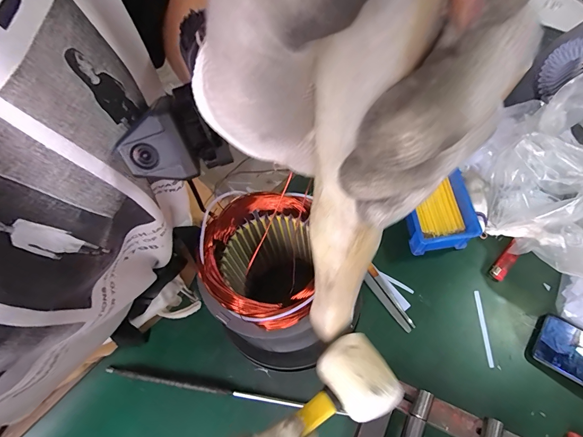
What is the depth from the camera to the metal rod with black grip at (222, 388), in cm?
41.1
